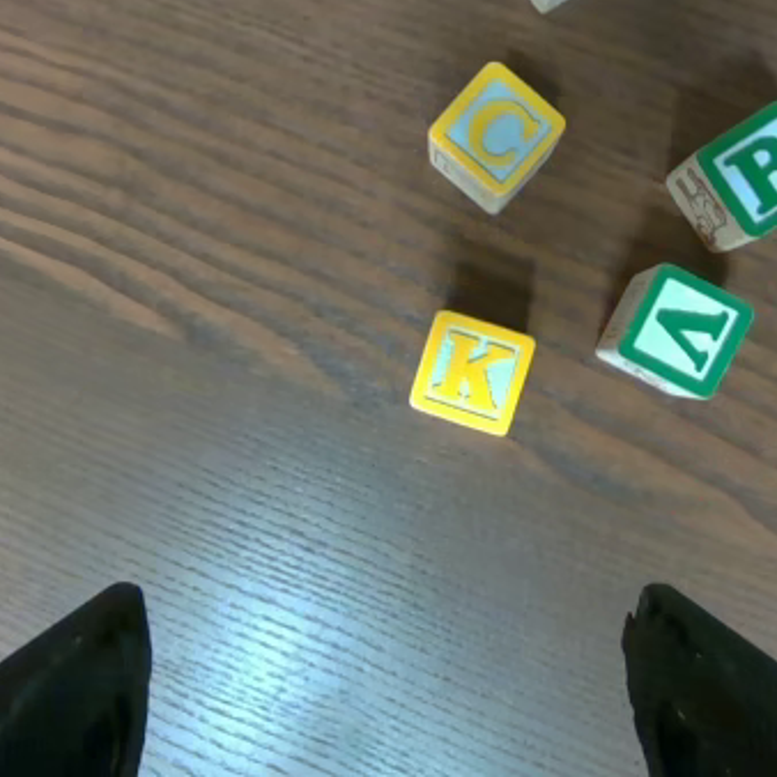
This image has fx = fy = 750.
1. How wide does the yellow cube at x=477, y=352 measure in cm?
2.9 cm
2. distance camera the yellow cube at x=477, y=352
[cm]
21.7 cm
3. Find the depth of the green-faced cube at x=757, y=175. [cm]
21.1 cm
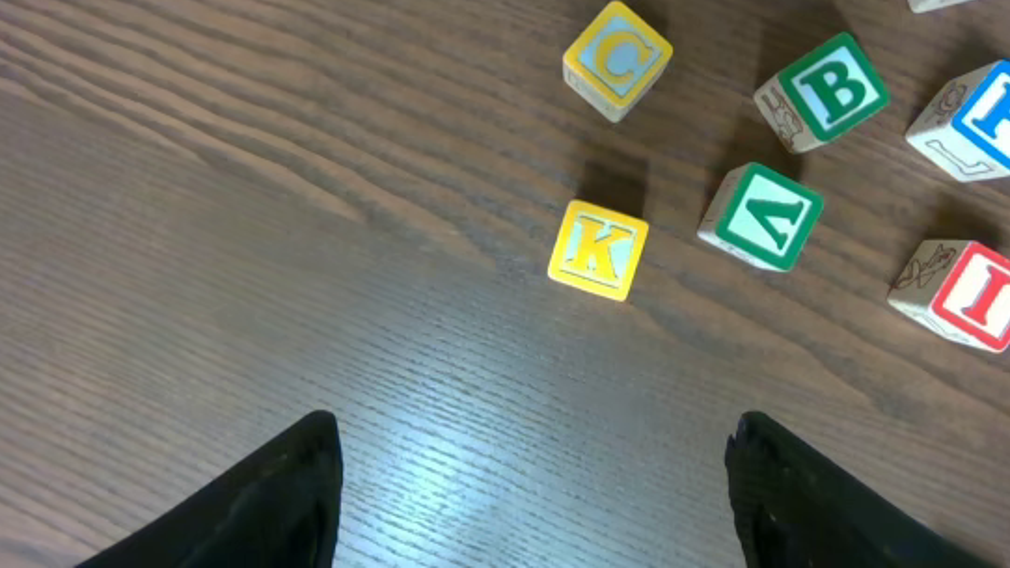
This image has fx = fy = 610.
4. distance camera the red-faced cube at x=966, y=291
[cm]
21.0 cm
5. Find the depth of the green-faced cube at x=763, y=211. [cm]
21.5 cm
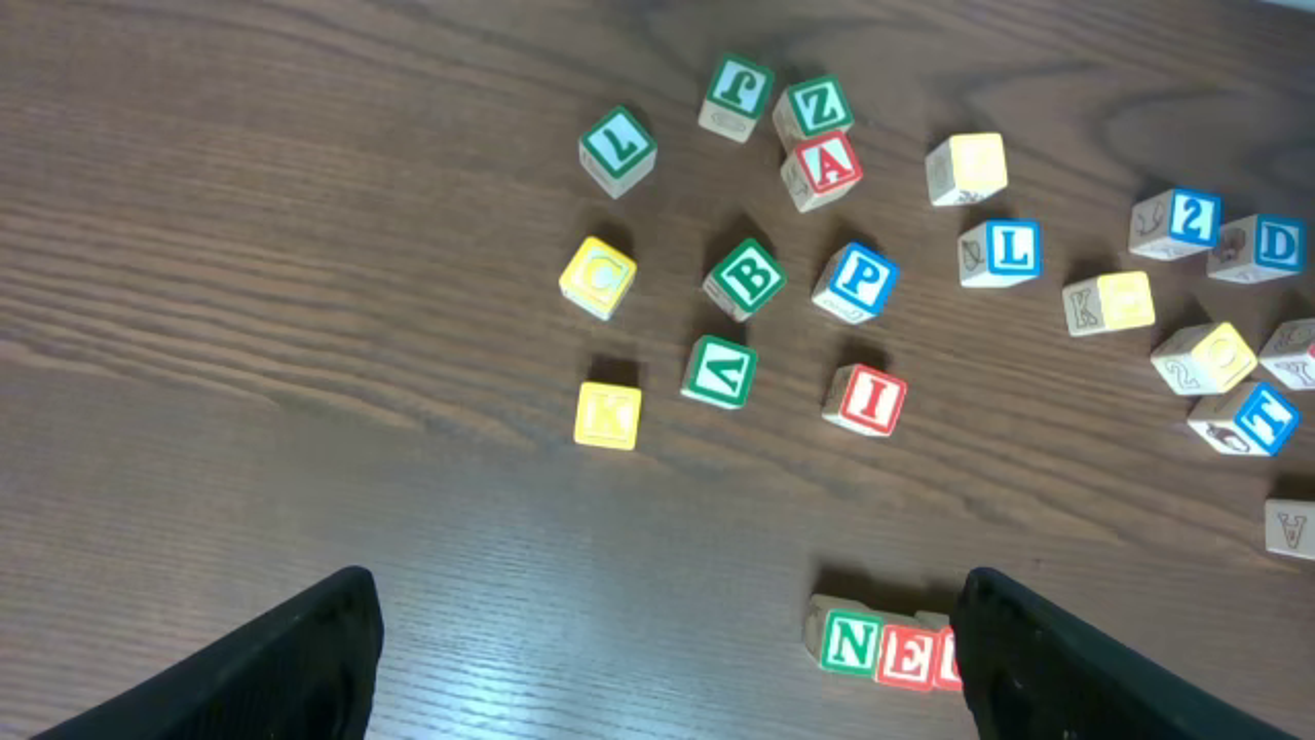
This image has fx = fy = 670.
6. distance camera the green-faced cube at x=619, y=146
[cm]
34.4 cm
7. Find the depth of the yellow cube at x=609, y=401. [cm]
33.2 cm
